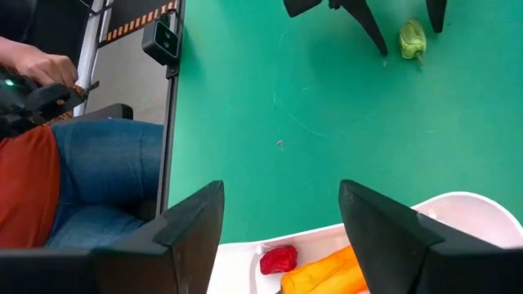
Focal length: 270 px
sideways and vertical correction to aim the gripper at the white tray @ x=458, y=214? Round it. Answer: 4 in to the right and 1 in down
Depth of the white tray @ x=458, y=214 from the viewer? Round it. Answer: 6 in
